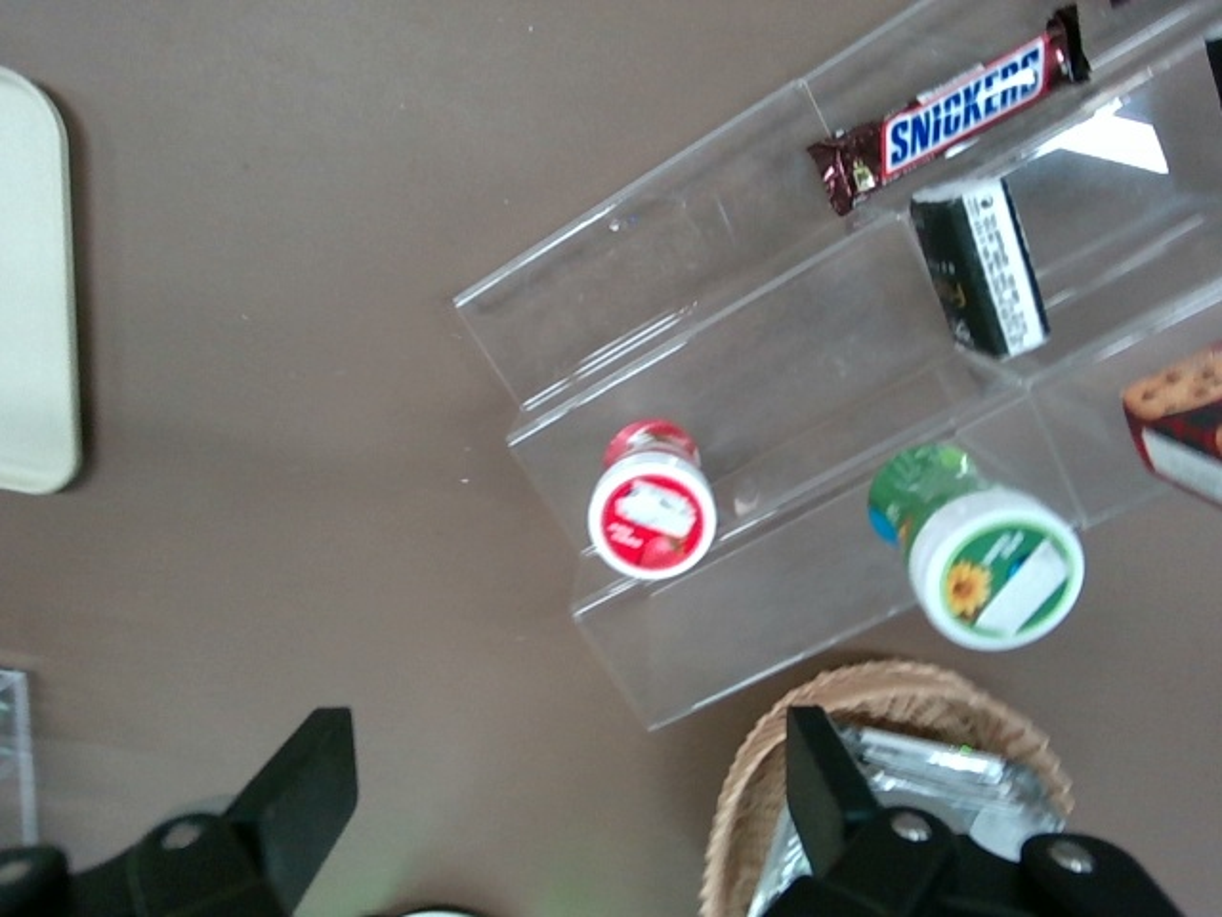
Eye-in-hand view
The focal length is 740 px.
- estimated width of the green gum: 52 millimeters
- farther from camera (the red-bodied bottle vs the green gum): The red-bodied bottle
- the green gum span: 92 millimeters
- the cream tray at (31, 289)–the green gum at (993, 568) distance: 573 millimeters
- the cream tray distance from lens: 470 millimeters
